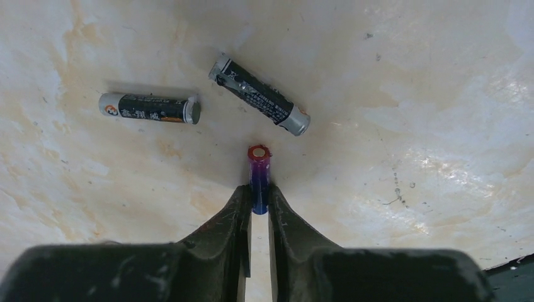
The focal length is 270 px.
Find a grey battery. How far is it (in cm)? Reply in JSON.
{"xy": [260, 95], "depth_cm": 10.1}
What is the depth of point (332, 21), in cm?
8.7
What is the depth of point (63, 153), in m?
0.156
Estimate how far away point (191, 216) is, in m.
0.181
